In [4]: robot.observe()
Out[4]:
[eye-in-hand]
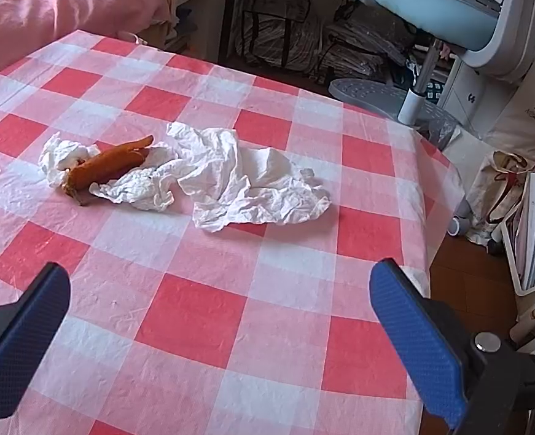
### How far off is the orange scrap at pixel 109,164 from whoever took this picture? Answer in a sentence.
The orange scrap at pixel 109,164 appears at a camera distance of 10.9 inches.

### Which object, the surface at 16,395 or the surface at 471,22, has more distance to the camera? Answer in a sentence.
Between the surface at 471,22 and the surface at 16,395, the one that lies farther from the camera is the surface at 471,22.

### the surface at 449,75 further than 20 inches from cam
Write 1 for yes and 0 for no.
1

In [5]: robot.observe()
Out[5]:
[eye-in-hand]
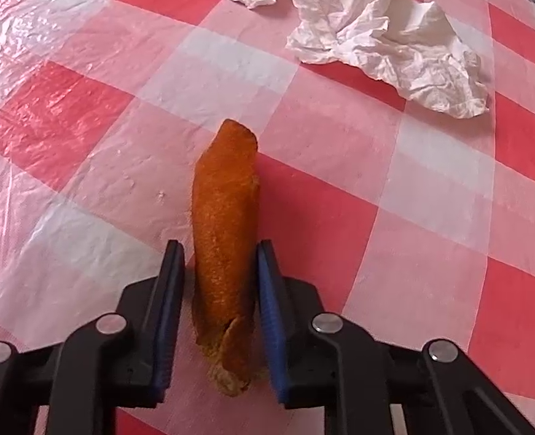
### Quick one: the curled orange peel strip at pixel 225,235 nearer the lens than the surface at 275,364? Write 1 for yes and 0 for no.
0

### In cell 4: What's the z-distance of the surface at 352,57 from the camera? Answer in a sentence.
The range from the camera to the surface at 352,57 is 52.1 inches.

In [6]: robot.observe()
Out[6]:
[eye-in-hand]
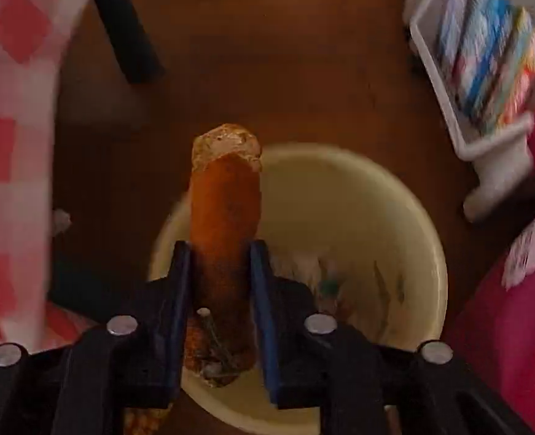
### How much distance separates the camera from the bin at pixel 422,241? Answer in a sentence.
From the lens, the bin at pixel 422,241 is about 10.9 inches away.

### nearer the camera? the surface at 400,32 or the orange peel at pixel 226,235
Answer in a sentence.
Depth-wise, of the surface at 400,32 and the orange peel at pixel 226,235, the nearer is the orange peel at pixel 226,235.

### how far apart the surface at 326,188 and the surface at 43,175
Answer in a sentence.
Going straight from the surface at 326,188 to the surface at 43,175 covers 8.6 inches.

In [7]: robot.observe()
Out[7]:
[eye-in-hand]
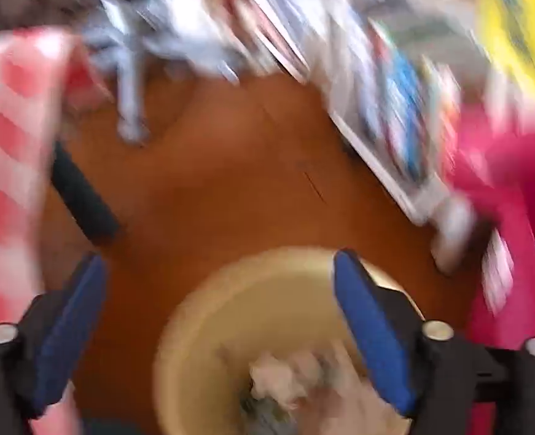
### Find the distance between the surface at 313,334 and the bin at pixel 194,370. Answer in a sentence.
The distance separating the surface at 313,334 and the bin at pixel 194,370 is roughly 5.4 inches.

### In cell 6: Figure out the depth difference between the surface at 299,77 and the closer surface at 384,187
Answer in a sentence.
The range offset of the surface at 299,77 beyond the surface at 384,187 is 13.4 inches.

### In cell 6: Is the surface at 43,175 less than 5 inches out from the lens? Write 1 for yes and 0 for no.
0

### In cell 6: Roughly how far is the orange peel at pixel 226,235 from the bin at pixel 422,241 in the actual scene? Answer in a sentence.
From the orange peel at pixel 226,235 to the bin at pixel 422,241 it is 8.4 inches.

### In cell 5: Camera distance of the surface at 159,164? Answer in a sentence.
The camera is separated from the surface at 159,164 by 5.5 inches.

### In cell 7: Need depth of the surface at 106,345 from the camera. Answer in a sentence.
Measured from the camera, the surface at 106,345 is 21.9 inches away.

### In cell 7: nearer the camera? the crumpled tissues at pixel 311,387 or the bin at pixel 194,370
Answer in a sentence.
Of the crumpled tissues at pixel 311,387 and the bin at pixel 194,370, the camera is closer to the bin.

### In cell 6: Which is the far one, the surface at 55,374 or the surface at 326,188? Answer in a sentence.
Comparing the surface at 55,374 with the surface at 326,188, the object at greater depth is the surface at 326,188.

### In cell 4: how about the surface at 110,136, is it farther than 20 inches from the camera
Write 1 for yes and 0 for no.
0

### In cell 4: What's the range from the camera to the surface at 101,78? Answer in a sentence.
The camera is separated from the surface at 101,78 by 15.0 inches.

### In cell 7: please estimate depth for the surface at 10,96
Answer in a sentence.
The camera is separated from the surface at 10,96 by 13.1 inches.

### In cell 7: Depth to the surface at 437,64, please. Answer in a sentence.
The camera depth at the surface at 437,64 is 17.7 inches.

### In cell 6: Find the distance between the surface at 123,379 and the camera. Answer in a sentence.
The surface at 123,379 lies at roughly 2.7 inches from the camera.

